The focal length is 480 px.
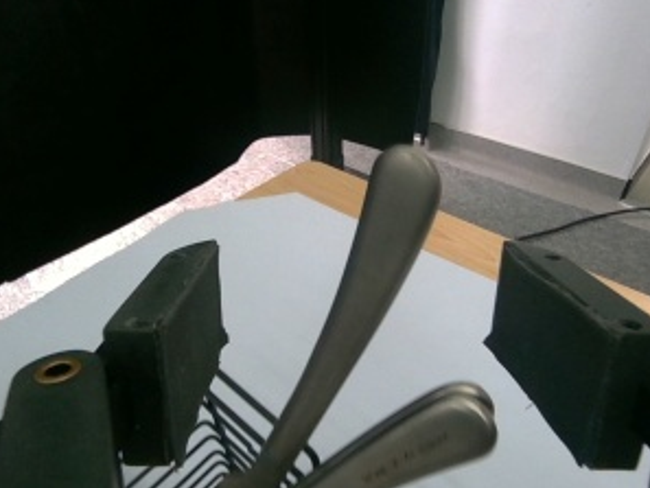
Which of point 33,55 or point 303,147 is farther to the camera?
point 303,147

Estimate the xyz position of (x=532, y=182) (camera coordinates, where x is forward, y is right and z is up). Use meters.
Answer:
(1.760, 0.764, 0.225)

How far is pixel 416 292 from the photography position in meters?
0.421

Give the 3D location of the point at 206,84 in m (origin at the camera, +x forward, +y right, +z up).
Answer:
(1.354, -0.338, 0.457)

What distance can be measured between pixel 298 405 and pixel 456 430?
1.78 inches

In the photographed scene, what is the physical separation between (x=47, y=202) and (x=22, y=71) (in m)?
0.308

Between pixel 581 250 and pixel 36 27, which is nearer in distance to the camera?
pixel 36 27

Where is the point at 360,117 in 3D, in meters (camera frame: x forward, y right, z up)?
(1.537, 0.113, 0.409)

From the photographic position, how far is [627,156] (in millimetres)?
1582

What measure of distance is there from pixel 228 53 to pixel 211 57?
0.210 ft

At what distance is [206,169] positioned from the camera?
4.865ft

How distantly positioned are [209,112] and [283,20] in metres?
0.360

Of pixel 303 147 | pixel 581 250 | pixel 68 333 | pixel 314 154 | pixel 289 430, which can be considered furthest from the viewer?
pixel 303 147

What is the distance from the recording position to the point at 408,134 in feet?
4.881

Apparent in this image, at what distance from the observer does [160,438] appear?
7.6cm

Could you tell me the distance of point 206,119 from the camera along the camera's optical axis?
1404 millimetres

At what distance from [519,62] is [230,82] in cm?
99.9

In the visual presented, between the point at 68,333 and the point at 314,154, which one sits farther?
the point at 314,154

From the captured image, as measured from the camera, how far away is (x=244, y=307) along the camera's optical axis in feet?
1.364

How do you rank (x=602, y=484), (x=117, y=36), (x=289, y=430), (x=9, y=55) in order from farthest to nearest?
(x=117, y=36), (x=9, y=55), (x=602, y=484), (x=289, y=430)

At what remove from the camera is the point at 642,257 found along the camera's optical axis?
55.44 inches

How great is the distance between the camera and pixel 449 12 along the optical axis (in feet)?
5.716
